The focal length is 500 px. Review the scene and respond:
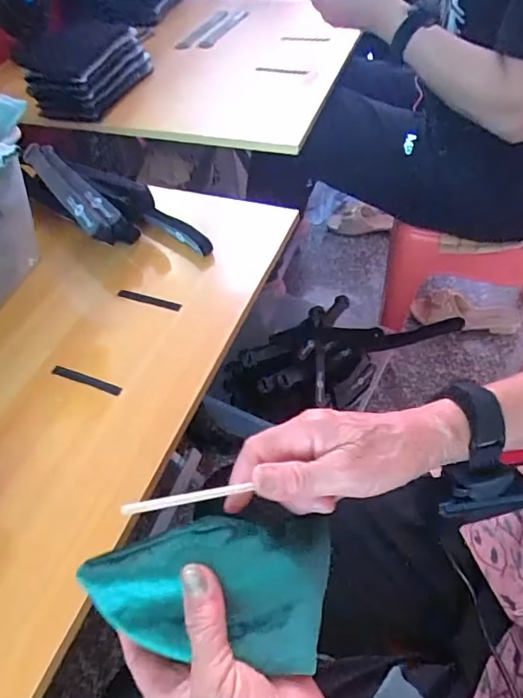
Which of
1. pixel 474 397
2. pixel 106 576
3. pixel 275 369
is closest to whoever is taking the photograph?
pixel 106 576

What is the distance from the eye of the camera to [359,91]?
2.439 ft

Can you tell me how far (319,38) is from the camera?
0.849m

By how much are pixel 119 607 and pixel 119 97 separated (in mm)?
733

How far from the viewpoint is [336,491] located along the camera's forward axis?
0.302m

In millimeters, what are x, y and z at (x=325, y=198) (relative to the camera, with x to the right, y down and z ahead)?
(185, -436, 1448)

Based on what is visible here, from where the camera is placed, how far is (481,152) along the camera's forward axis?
2.584ft

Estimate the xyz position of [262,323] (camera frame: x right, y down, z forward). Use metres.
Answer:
(0.003, -0.053, 1.042)

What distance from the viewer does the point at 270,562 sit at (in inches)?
11.88

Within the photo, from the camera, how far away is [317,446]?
1.032ft

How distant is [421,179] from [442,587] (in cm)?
64.3

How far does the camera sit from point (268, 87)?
0.847 metres

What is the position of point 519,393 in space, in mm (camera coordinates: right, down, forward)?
(178, 31, 344)

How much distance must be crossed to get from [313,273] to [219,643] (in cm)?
106.0

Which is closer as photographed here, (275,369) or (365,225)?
(275,369)

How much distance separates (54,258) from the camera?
0.581m

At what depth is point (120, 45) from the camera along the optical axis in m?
0.757

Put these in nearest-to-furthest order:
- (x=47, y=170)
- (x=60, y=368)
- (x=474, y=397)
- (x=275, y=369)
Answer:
(x=474, y=397)
(x=60, y=368)
(x=47, y=170)
(x=275, y=369)

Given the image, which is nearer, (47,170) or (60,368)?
(60,368)

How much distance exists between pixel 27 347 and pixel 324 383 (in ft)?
1.684

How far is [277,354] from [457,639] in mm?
533

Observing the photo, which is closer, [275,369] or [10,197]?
[10,197]

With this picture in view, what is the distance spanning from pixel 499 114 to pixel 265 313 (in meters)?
0.566
